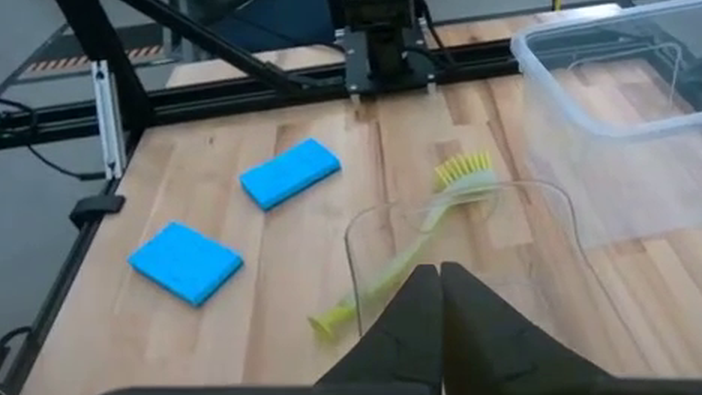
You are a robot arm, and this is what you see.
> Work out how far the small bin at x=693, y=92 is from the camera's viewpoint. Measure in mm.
565 millimetres
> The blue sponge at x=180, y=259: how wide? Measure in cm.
6.3 centimetres
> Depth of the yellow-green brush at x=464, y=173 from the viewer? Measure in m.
0.511 metres
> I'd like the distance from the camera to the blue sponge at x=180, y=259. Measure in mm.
483 millimetres
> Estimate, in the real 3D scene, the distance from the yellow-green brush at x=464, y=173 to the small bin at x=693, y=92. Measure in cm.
30.1 centimetres
